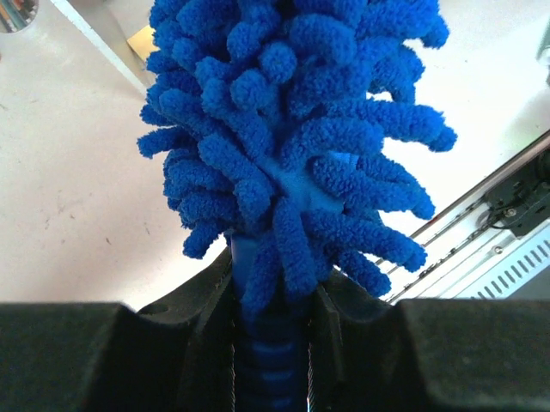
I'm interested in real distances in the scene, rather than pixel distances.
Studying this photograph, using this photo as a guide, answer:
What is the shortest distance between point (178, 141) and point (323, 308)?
0.203 ft

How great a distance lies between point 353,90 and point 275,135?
0.073 feet

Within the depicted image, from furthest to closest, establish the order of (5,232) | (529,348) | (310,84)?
1. (5,232)
2. (310,84)
3. (529,348)

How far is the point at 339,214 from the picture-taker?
91 mm

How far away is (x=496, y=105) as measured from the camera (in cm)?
46.0

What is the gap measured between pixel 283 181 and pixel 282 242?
0.052ft

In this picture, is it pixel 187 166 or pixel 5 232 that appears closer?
pixel 187 166

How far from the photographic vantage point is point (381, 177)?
9.2cm

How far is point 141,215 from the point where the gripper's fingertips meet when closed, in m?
0.360

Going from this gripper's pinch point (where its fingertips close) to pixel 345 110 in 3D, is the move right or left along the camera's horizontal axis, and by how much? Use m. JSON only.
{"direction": "right", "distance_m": 0.019}

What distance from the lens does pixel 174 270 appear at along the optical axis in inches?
17.71

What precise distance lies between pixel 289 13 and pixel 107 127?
470mm

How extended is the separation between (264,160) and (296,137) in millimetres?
10

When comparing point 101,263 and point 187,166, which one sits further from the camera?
point 101,263

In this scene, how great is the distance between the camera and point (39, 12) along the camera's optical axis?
50.3 centimetres

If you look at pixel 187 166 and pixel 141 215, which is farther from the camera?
pixel 141 215

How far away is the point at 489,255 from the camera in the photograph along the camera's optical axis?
43.5cm

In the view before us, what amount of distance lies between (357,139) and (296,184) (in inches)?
0.81

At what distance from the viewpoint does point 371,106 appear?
0.079 m

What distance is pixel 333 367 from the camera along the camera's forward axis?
0.067m

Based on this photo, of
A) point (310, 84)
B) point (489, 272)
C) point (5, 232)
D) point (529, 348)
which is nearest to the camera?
point (529, 348)

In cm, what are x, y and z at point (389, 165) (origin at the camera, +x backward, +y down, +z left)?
(-9.2, -1.1, -3.1)

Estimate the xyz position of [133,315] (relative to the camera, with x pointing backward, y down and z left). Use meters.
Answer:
(-0.038, 0.013, 0.016)

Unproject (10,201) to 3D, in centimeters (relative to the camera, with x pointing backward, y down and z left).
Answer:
(-46.9, -0.6, 37.1)

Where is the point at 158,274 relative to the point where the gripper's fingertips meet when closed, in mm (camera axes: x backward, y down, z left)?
(-301, 74, 154)

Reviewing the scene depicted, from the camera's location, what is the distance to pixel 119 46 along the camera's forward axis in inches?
15.95

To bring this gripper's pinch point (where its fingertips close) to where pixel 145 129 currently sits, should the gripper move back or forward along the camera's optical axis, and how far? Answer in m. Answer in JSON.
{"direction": "forward", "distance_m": 0.324}
